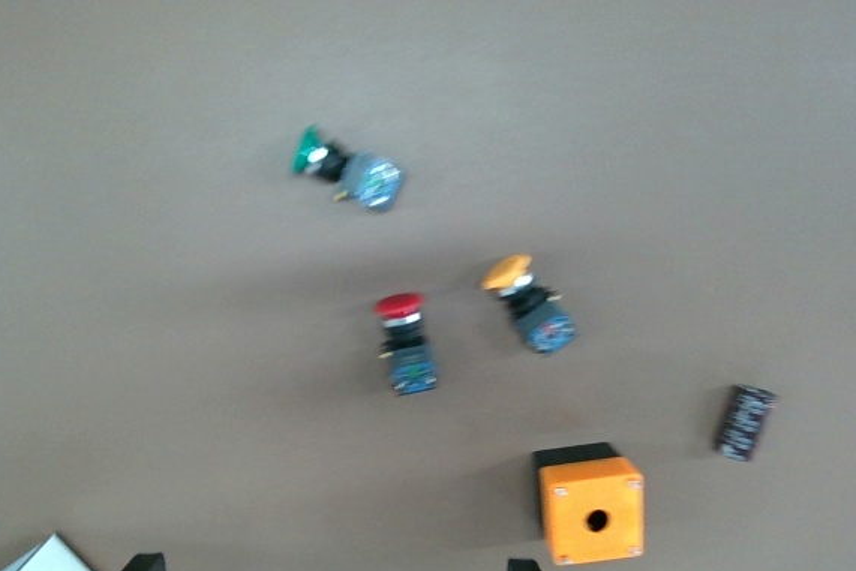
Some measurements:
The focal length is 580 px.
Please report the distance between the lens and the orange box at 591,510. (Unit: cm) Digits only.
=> 47.2
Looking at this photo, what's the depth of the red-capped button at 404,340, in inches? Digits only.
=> 18.6
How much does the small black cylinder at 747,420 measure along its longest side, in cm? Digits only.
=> 6.5
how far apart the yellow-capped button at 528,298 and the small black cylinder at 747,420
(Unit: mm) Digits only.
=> 223
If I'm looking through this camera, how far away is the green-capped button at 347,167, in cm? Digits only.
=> 42.9
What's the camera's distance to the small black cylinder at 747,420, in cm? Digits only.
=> 49.3
